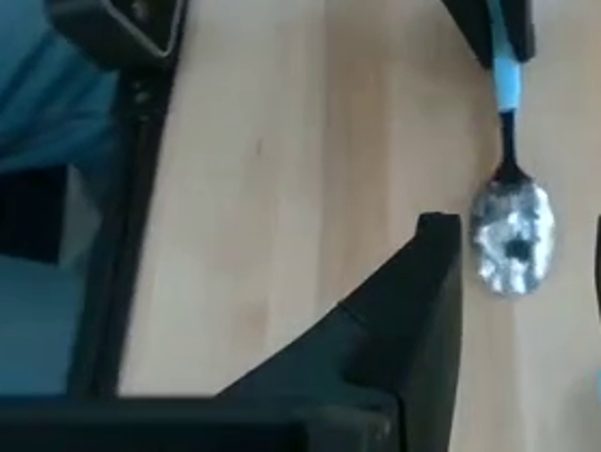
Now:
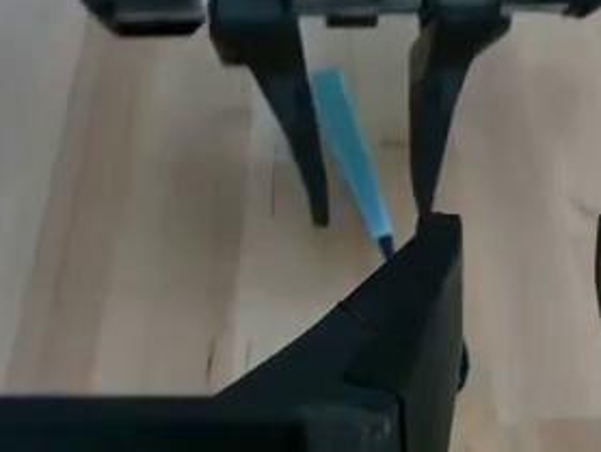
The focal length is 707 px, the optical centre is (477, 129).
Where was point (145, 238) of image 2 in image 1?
[414, 96]
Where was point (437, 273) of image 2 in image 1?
on the gripper
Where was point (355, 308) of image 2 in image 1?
on the gripper
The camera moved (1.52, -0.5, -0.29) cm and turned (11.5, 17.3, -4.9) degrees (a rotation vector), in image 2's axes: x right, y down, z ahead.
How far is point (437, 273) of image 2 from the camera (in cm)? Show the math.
Same point in image 1: it moves with the camera, so can't triangulate
Depth by eye ≈ 8.3 cm
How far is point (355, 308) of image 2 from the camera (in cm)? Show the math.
Same point in image 1: it moves with the camera, so can't triangulate
Depth by eye ≈ 7.4 cm
